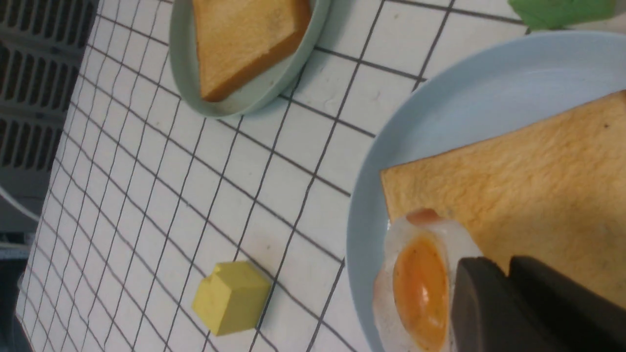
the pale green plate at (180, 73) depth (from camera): 421mm
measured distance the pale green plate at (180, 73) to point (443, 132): 278mm
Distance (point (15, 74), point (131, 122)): 263mm
